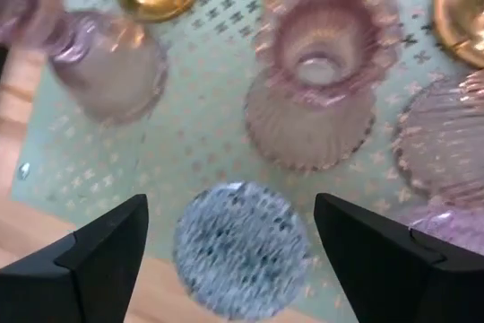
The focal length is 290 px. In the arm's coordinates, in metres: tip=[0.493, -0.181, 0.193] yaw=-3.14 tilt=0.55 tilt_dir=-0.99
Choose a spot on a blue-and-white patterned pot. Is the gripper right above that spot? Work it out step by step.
Blue-and-white patterned pot: pixel (237, 248)
Spot straight below the gripper: (250, 207)
Gap right in the image ~ -0.005 m
Gap up in the image ~ -0.018 m
Image right, in the arm's axes = (cos(yaw), sin(yaw)) = (cos(-3.14), sin(-3.14)) = (-1.000, -0.002)
Image up, in the arm's axes = (-sin(yaw), cos(yaw)) = (0.002, -1.000)
Move = gap right * image right + gap up * image up = -0.005 * (-1.000, -0.002) + (-0.018) * (0.002, -1.000) = (0.005, 0.018) m
New position = tip + move = (0.493, -0.181) + (0.005, 0.018) = (0.498, -0.163) m
Length of the move = sqrt(0.005**2 + 0.018**2) = 0.019 m
Lined up (within 0.02 m)? 0.019 < 0.02, so yes
